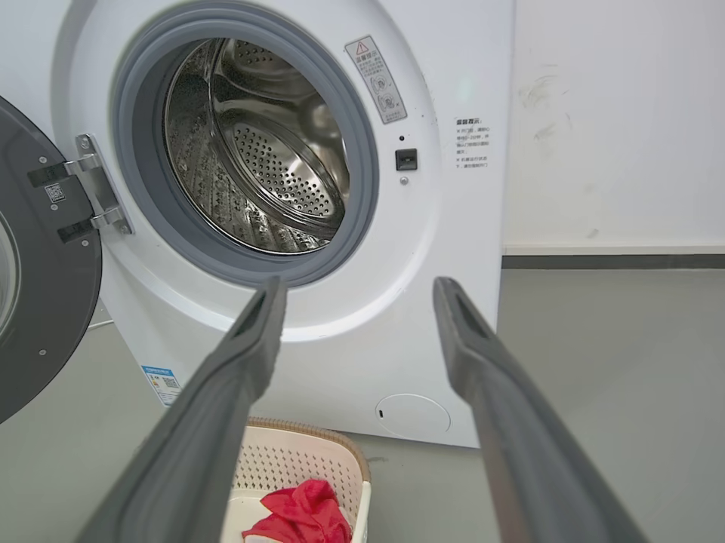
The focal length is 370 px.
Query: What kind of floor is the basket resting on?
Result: The basket is resting on a plain, smooth grey floor.
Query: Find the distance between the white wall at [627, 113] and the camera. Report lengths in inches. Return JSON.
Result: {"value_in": 32.1}
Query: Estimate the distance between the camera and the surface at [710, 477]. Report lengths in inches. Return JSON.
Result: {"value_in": 21.0}
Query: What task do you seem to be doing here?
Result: You seem to be doing laundry, moving clothes between the basket and the open washing machine.
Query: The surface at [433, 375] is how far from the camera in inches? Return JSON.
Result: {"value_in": 20.7}
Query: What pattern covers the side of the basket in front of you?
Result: Rows of small holes
